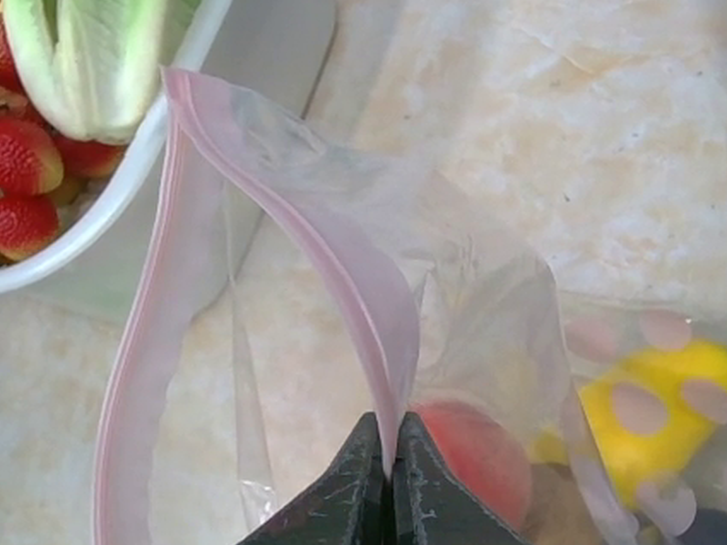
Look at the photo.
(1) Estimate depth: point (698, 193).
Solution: 414 mm
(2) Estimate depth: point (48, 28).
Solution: 377 mm
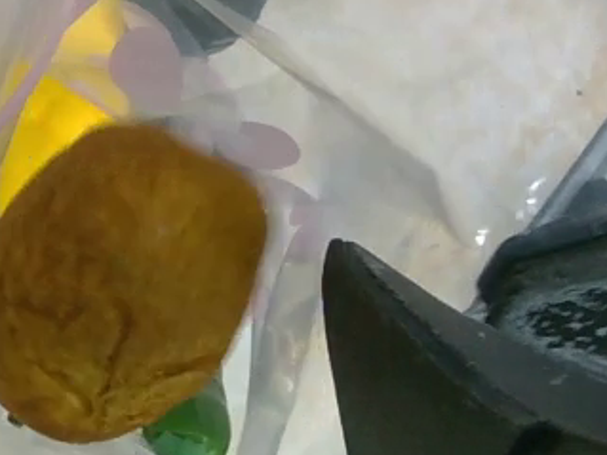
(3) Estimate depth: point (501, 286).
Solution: 137 mm
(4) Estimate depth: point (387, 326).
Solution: 119 mm
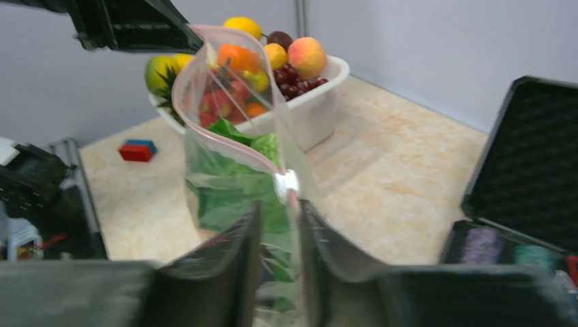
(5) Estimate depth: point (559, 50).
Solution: 474 mm
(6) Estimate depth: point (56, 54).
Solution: 636 mm
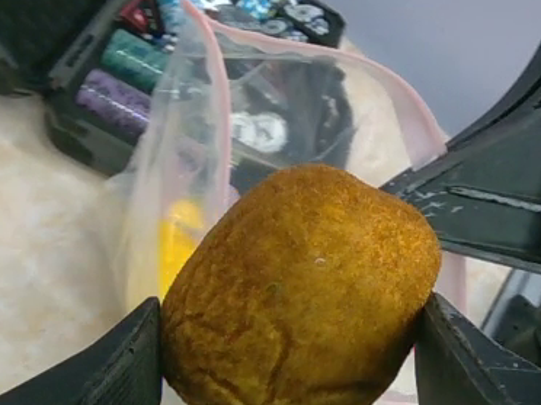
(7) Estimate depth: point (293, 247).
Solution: 125 mm
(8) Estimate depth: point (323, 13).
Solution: 719 mm
